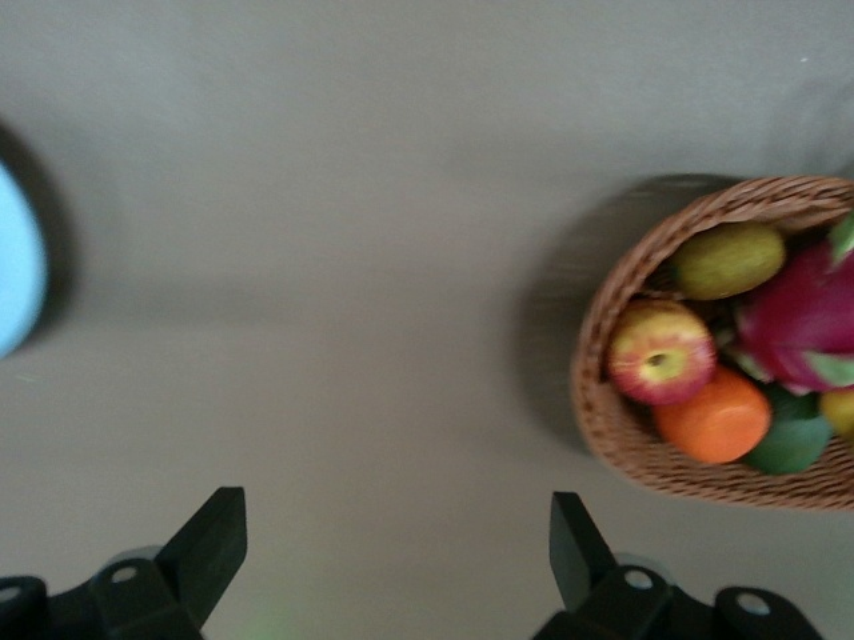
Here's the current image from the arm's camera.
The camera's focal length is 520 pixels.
(1) gripper too close to the apple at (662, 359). which way should it move sideways, left or right? Format: JSON
Solution: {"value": "left"}
(2) Which horizontal direction does the blue plate at (22, 243) take toward the apple in this image, right or left? Format: JSON
Solution: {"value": "right"}
(3) Across the image, toward the blue plate at (22, 243), which way does the dragon fruit at (795, 319) need to go? Left or right? Format: JSON
Solution: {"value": "left"}
(4) which way do i move the gripper sideways to get away from the yellow fruit at (727, 259)? Format: JSON
Solution: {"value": "left"}
